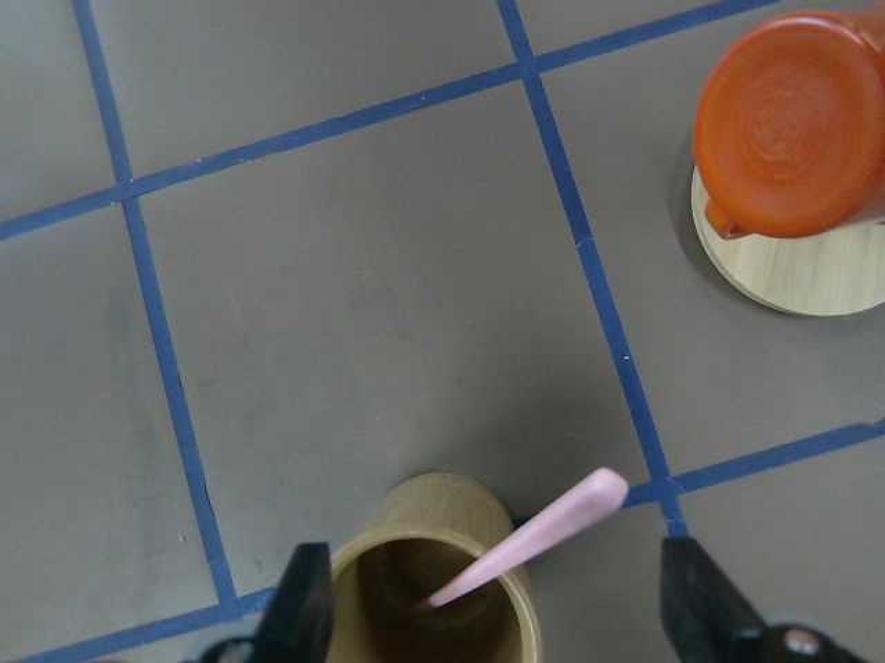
How far ahead along the tool axis is the orange cup near (791, 111) from the TCP? No need to be exact. Tell me briefly. -> Something like 0.04 metres.
Estimate the sideways and vertical offset of the orange cup near (791, 111) from the gripper's line of sight. No need to be exact. Answer in a sentence. -> Shift 0.09 metres right and 0.12 metres up.
